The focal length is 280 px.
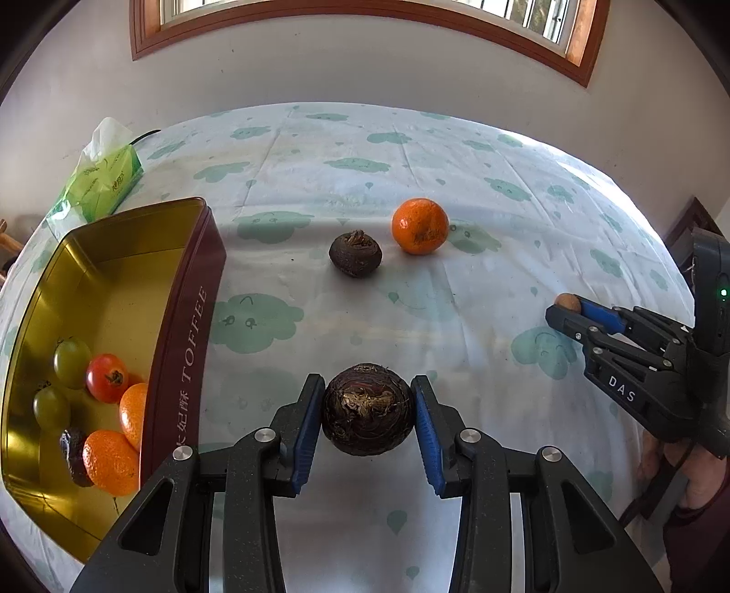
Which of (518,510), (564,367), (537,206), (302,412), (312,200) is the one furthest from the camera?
(537,206)

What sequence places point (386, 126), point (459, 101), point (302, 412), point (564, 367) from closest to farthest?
point (302, 412) → point (564, 367) → point (386, 126) → point (459, 101)

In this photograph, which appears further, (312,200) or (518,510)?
(312,200)

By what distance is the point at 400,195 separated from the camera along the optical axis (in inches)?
9.89

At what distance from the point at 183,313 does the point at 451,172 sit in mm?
311

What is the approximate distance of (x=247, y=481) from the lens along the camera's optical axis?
57 mm

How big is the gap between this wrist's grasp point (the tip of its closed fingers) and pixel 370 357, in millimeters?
33

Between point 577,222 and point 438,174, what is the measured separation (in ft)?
0.67

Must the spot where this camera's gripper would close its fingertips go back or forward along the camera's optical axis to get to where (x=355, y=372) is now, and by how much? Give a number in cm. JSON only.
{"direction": "back", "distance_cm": 2.1}

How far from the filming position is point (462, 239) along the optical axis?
0.23 meters

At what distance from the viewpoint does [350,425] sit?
0.10 meters

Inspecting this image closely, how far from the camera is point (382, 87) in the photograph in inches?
25.27

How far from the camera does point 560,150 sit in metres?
0.46

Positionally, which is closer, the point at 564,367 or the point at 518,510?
the point at 518,510

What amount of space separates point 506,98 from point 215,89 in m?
0.93

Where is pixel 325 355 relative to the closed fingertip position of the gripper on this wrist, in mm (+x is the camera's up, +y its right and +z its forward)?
(8, -24, 30)

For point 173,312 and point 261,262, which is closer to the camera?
point 173,312

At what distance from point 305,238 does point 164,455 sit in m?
0.17

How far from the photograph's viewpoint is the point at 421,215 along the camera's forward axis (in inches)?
7.34

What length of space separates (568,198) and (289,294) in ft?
1.38

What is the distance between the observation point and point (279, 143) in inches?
12.11

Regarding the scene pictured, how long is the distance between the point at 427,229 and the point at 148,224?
0.21 m

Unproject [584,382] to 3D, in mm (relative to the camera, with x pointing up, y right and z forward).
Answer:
(-57, 167, 163)

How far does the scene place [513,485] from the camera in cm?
6.2

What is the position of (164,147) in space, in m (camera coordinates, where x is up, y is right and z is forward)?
(0.268, -0.335, 0.317)

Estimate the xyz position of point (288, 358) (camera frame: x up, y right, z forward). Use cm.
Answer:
(-2.9, -4.6, 15.7)

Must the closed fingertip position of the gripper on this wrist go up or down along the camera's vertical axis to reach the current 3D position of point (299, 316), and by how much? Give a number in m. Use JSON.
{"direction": "up", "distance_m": 0.030}
